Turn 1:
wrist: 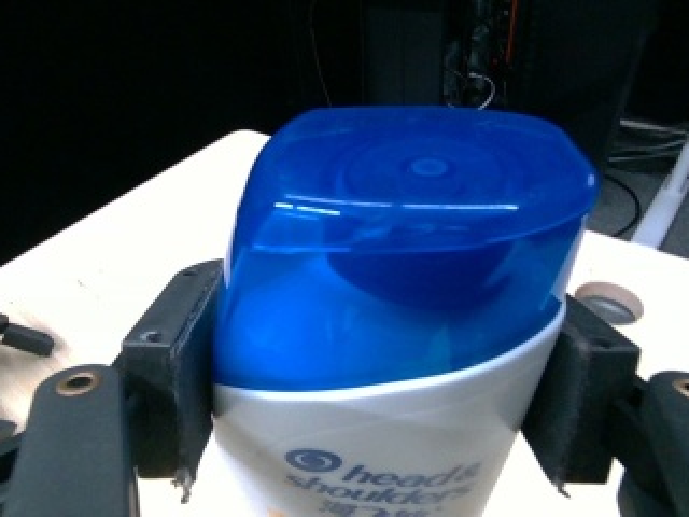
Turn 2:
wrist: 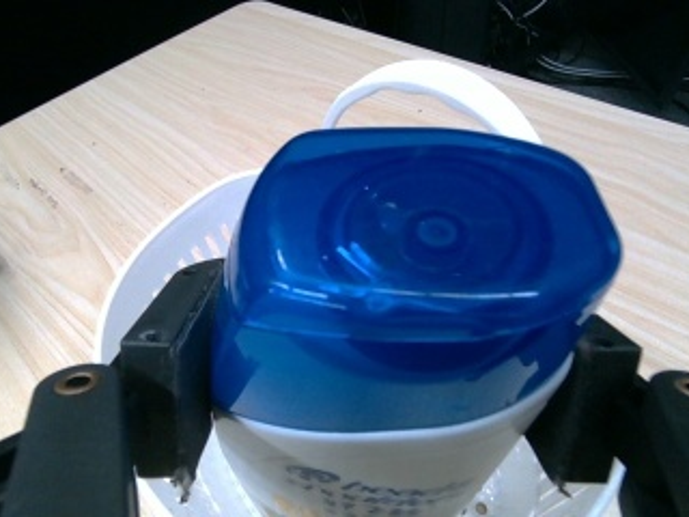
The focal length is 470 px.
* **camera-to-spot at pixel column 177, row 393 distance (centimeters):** 6.8
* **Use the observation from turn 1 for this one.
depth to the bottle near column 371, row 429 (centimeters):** 6.9
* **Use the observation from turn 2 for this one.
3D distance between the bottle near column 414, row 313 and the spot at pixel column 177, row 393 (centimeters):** 3.7
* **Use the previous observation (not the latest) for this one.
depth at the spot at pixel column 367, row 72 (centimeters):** 138.6
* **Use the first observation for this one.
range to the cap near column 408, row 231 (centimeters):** 5.9
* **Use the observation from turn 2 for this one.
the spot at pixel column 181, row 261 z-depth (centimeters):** 18.0
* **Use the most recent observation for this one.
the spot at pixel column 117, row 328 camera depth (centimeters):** 15.0
